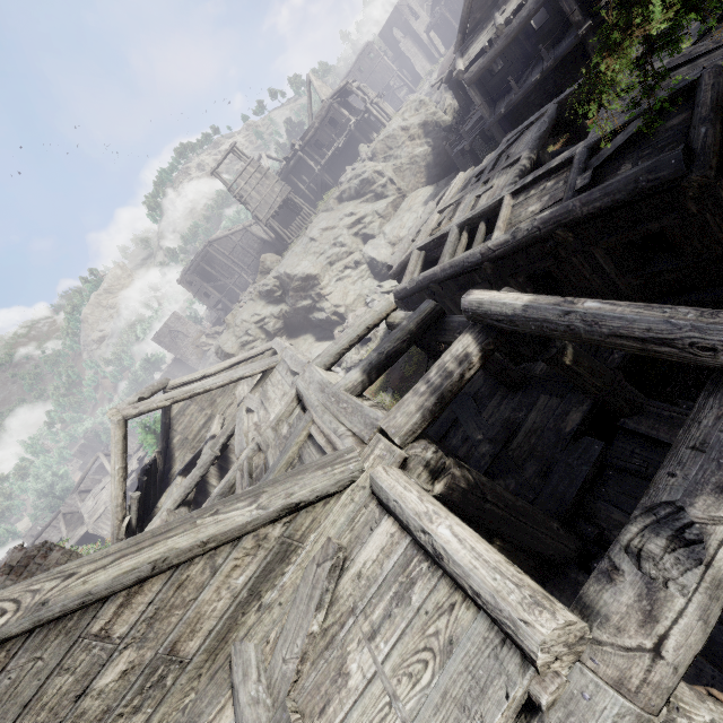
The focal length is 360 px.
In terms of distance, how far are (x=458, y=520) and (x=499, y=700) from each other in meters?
1.16

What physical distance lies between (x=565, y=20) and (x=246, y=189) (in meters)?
23.4

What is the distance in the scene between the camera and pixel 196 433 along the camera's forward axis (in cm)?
1652

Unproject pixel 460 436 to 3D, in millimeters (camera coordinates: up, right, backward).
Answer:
(-1601, 2106, -7703)

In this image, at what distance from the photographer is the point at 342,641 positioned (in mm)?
3133

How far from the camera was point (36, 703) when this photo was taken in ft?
10.7

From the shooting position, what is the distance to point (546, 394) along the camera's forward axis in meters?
6.61

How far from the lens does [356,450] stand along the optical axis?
4.02 meters

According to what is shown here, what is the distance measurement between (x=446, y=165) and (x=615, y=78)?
82.1 ft

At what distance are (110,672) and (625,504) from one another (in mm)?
6060

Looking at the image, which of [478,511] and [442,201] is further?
[442,201]

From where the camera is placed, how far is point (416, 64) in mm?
67188

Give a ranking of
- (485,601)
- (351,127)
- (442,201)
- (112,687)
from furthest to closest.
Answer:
1. (351,127)
2. (442,201)
3. (112,687)
4. (485,601)

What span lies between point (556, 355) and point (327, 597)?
150 inches

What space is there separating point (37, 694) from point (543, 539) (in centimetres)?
535

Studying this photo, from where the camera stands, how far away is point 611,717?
2.11 metres

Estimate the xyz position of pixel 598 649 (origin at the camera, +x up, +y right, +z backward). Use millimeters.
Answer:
(-1780, 1465, -2238)

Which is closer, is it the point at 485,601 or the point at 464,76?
the point at 485,601

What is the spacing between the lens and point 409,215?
23.3 m

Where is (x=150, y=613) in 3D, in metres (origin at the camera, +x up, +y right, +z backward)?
(-2.42, -2.02, -3.47)

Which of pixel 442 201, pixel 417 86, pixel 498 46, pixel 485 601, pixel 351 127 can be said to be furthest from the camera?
pixel 417 86

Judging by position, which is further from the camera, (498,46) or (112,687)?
(498,46)

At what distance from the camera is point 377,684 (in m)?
2.74
